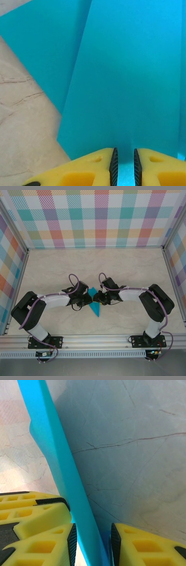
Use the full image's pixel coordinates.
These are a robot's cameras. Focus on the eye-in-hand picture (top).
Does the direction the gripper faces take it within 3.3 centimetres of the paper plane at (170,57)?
No
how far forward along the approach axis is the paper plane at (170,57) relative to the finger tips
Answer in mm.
19 millimetres ahead.
